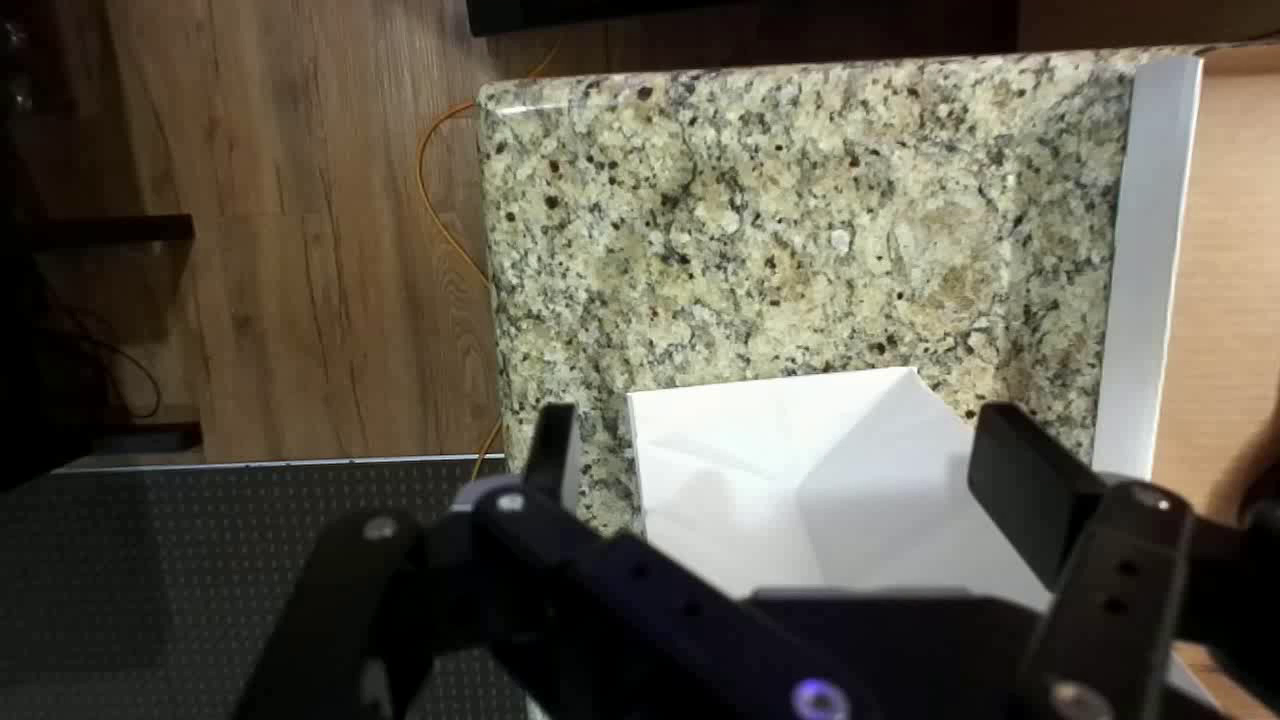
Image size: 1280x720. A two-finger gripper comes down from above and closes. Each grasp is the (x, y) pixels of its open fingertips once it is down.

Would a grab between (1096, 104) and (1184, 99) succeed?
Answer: No

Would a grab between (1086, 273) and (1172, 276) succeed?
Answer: Yes

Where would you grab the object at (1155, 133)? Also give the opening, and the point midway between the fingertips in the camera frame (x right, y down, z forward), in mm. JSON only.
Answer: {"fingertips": [[1079, 220], [1183, 316]], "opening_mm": 72, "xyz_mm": [235, -45, 353]}

